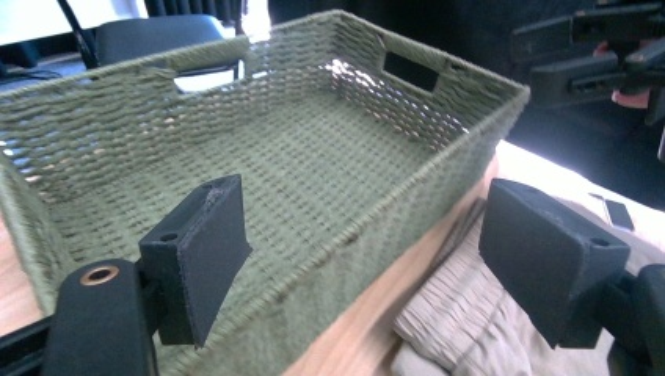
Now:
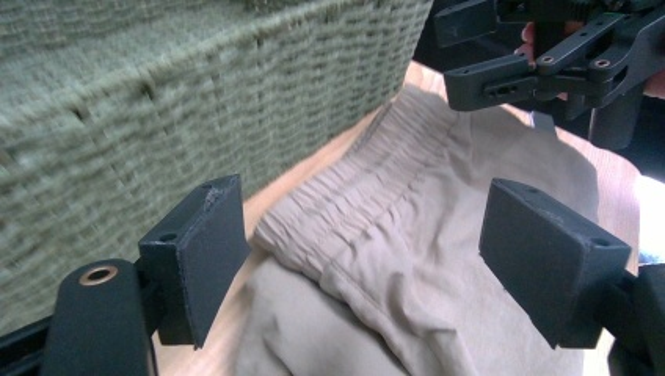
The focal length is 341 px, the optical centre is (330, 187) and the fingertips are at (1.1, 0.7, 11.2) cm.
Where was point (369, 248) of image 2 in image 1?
[495, 347]
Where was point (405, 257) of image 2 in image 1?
[523, 355]
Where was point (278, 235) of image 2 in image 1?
[416, 329]
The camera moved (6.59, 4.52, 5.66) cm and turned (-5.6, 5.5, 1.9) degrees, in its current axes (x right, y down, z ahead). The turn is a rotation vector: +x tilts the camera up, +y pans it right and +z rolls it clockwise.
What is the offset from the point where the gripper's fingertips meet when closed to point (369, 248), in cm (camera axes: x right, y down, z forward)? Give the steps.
Same point in image 1: (495, 347)
Lens distortion: small
With the camera's turn undone = (495, 347) rotated by (5.6, -5.5, -1.9) degrees = (455, 298)
Shift in x = 455 - 369 = 86 px
Pixels from centre = 455 - 330 = 125 px
Depth = (focal length * move right - pixels from centre * move ahead) / shift = (341 * 6.59 - 125 * 5.66) / 86 = (2247.19 - 707.5) / 86 = 1539.69 / 86 = 17.9 cm
Right of the camera = (x - centre x) * depth / focal length = (369 - 330) * 17.9 / 341 = 2.0 cm
Down from the camera = (y - centre y) * depth / focal length = (248 - 187) * 17.9 / 341 = 3.2 cm
Offset = (right, down, depth) - fingertips = (2.0, 3.2, 17.9) - (1.1, 0.7, 11.2) = (0.9, 2.5, 6.7) cm
Between the fingers? no
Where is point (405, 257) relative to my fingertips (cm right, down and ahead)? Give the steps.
Same point in image 1: (523, 355)
Lens distortion: small
With the camera's turn undone = (523, 355) rotated by (5.6, -5.5, -1.9) degrees = (480, 303)
Shift in x = 480 - 405 = 75 px
Pixels from centre = 480 - 330 = 150 px
Depth = (focal length * move right - pixels from centre * move ahead) / shift = (341 * 6.59 - 150 * 5.66) / 75 = (2247.19 - 849) / 75 = 1398.19 / 75 = 18.6 cm
Right of the camera = (x - centre x) * depth / focal length = (405 - 330) * 18.6 / 341 = 4.1 cm
Down from the camera = (y - centre y) * depth / focal length = (257 - 187) * 18.6 / 341 = 3.8 cm
Offset = (right, down, depth) - fingertips = (4.1, 3.8, 18.6) - (1.1, 0.7, 11.2) = (3.0, 3.1, 7.4) cm
Between the fingers? no
